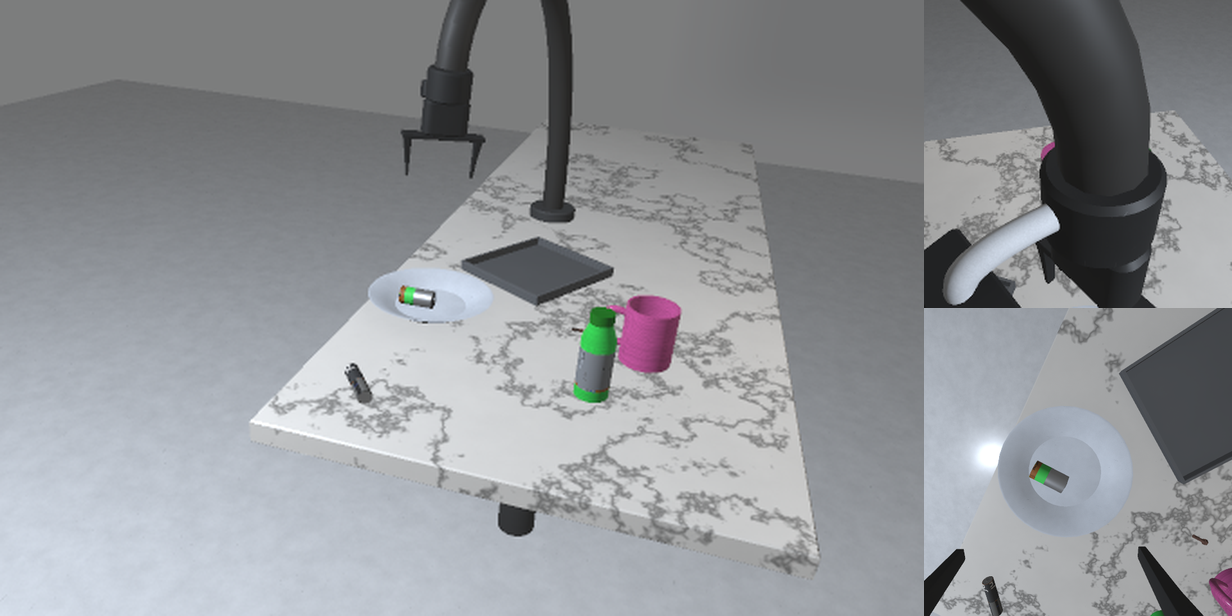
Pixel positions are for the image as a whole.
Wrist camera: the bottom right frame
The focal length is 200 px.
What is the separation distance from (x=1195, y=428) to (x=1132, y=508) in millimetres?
139

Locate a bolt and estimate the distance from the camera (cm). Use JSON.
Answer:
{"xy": [1203, 541], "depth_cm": 31.1}

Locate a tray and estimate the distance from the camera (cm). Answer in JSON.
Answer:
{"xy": [1206, 391], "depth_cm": 27.1}

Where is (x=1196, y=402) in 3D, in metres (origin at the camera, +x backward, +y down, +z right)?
(-0.274, -0.076, 0.152)

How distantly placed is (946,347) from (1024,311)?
0.447 m

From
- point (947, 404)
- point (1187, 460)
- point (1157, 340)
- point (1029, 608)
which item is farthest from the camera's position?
point (947, 404)

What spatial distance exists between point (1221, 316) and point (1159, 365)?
8.4 cm

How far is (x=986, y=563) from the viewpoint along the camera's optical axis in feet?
1.073

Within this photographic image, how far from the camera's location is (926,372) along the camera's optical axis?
1011mm

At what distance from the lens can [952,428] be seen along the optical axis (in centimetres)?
107.2

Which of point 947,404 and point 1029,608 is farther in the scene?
point 947,404

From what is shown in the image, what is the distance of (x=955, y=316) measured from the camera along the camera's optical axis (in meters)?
0.959

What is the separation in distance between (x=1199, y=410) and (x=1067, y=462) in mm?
184

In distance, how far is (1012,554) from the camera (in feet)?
1.062

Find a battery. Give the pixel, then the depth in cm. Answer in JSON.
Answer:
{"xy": [1049, 476], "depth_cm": 26.6}

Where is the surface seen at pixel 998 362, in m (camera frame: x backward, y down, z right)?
(-1.005, -0.510, -0.413)

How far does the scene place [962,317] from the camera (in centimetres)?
96.1

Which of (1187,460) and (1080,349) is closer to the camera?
(1080,349)

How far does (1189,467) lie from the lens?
0.291 m

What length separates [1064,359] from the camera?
0.865ft

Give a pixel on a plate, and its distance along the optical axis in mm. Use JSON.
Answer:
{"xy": [1073, 456], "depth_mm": 286}
